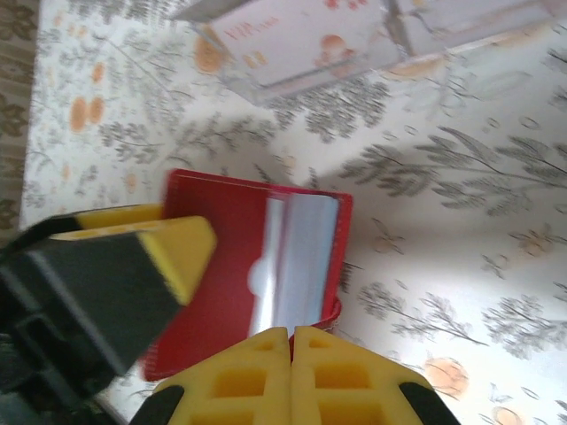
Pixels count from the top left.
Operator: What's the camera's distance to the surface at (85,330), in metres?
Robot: Close to 0.125 m.
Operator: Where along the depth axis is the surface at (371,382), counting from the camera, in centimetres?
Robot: Looks like 6.6 cm.
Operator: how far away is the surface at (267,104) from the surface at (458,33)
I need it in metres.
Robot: About 0.113 m, straight-line.
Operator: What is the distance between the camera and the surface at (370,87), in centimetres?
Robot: Looks like 18.0 cm.
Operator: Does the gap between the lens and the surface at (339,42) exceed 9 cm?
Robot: Yes.
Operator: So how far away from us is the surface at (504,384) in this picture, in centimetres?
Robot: It's about 14.2 cm away.
